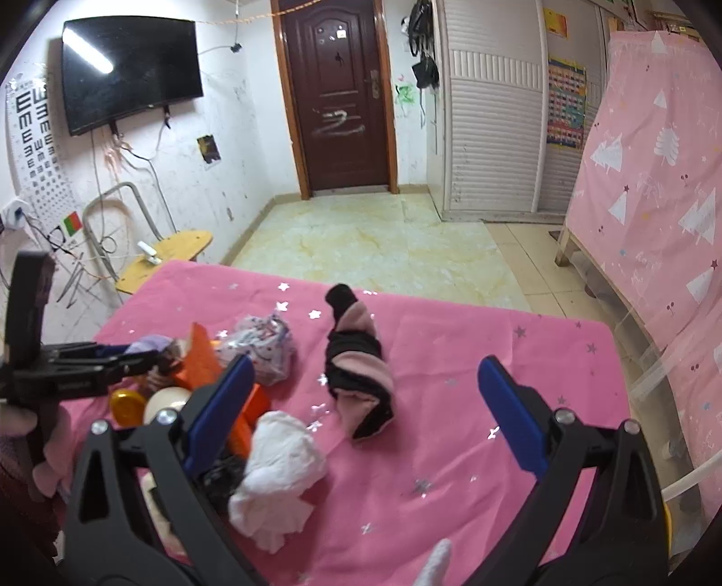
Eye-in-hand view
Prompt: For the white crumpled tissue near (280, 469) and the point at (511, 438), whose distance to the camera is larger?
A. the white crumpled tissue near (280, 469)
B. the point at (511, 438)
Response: A.

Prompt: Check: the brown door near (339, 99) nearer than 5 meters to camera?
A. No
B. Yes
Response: B.

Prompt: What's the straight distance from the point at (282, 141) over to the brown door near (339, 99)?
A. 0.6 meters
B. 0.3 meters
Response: A.

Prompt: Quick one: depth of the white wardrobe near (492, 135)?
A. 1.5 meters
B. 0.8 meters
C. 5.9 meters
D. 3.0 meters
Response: A.

